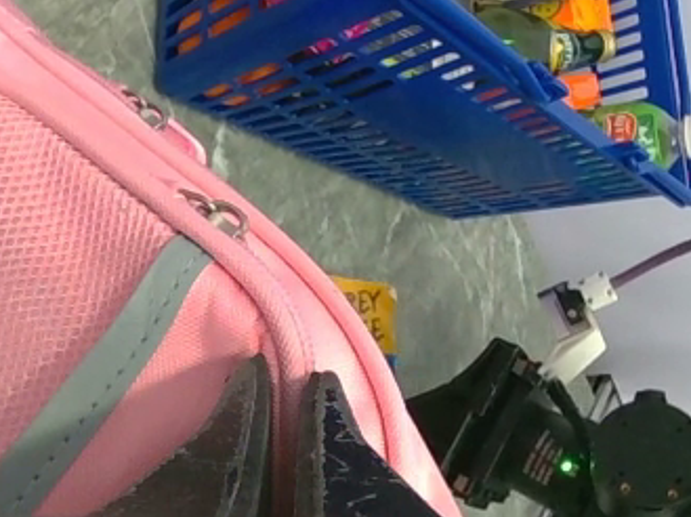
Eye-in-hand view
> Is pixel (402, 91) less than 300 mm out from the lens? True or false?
false
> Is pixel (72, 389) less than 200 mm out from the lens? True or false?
true
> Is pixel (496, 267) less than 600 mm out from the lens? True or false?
false
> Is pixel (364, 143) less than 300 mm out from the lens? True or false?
false
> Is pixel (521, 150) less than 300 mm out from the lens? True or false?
false
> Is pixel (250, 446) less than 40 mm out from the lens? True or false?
false
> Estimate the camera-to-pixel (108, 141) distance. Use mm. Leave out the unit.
147
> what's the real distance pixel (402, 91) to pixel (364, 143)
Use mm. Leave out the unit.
92
